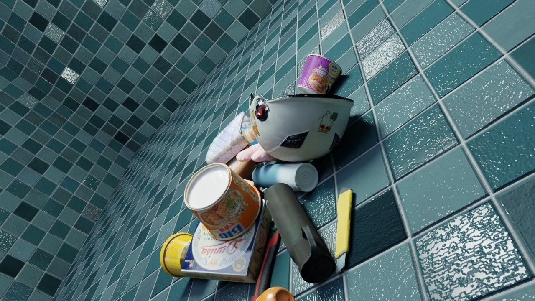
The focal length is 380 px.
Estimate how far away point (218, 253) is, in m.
0.85
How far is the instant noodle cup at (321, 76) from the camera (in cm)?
108.5
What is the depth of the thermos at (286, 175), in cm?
92.8
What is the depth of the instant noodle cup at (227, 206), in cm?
85.0
